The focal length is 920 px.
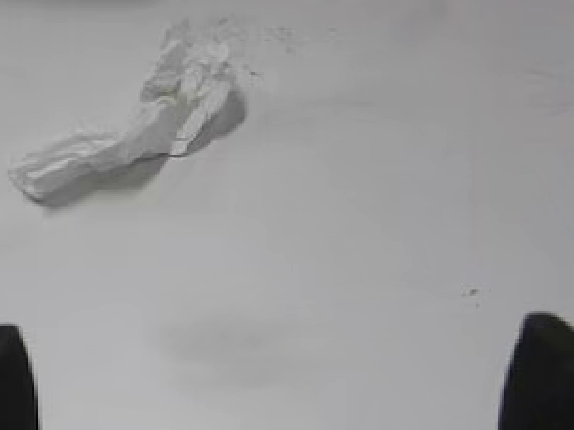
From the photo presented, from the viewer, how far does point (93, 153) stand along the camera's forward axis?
408mm

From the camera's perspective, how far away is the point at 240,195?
16.39 inches

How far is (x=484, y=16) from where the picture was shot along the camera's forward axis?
49.4cm

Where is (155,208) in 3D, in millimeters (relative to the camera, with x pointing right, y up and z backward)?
(-58, 3, -412)

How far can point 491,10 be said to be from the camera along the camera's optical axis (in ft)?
1.63

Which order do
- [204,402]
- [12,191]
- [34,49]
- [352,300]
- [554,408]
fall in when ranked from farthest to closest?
[34,49] > [12,191] > [352,300] > [204,402] > [554,408]

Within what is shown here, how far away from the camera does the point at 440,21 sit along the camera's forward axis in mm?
492

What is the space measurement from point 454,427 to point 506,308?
0.195ft

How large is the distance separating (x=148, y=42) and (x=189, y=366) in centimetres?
19.4

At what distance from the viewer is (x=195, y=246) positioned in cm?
39.8

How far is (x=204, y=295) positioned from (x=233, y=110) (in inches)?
4.24

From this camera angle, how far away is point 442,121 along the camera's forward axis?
446mm

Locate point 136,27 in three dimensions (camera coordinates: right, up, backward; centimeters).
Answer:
(-7.9, 9.9, -48.9)

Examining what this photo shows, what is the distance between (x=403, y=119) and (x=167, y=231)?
0.13m

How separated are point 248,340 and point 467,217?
114mm

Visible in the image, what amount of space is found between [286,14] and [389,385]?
0.742 feet

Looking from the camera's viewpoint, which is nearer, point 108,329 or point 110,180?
point 108,329

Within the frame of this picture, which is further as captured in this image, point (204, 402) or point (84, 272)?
point (84, 272)

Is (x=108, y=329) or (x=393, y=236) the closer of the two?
(x=108, y=329)

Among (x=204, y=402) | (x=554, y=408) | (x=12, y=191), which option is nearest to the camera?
(x=554, y=408)

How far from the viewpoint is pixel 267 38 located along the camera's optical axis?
483mm

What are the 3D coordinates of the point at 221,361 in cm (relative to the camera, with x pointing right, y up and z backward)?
(-2.6, -5.7, -36.4)

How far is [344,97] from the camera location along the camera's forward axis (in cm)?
45.6
